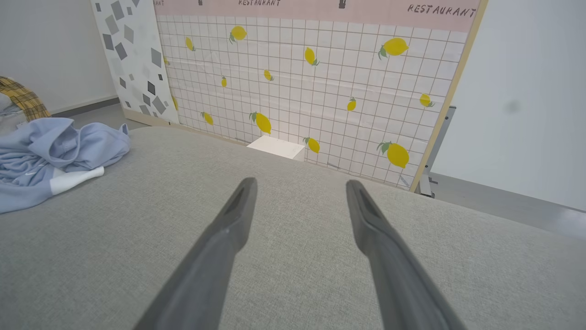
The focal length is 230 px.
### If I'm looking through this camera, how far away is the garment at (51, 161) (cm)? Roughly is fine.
31

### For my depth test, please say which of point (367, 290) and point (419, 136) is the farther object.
point (419, 136)

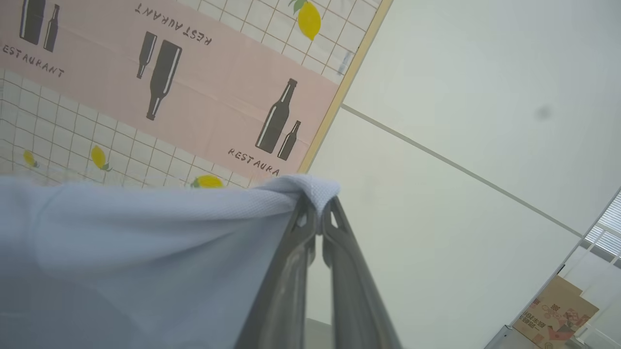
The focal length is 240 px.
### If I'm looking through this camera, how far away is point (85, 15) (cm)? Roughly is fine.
49

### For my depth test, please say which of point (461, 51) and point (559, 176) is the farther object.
point (559, 176)

